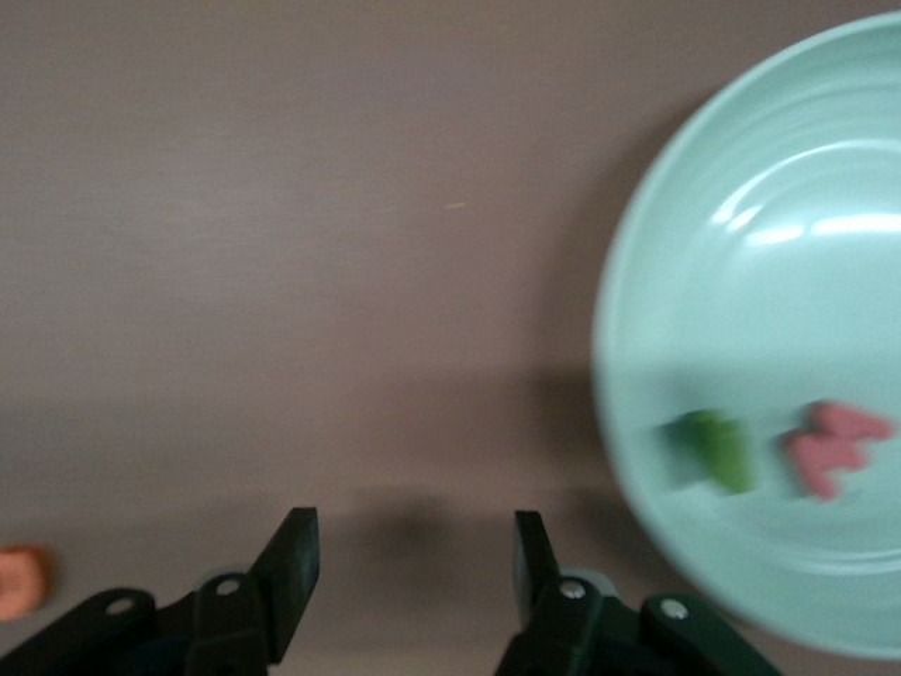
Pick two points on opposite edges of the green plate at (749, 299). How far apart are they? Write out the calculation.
Actual size ≈ 16.9 cm
Opposite edges: (746, 73), (746, 616)
Size in pixels = 616 - 73 = 543 px
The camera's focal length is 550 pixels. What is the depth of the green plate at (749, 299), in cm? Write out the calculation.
Distance = focal length · actual size / size in pixels = 550 · 16.9 / 543 = 17.1 cm
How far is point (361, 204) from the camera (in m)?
0.19
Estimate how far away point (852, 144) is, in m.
0.18
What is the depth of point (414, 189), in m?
0.19
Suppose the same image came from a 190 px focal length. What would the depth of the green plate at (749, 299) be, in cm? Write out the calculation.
Distance = focal length · actual size / size in pixels = 190 · 16.9 / 543 = 5.9 cm
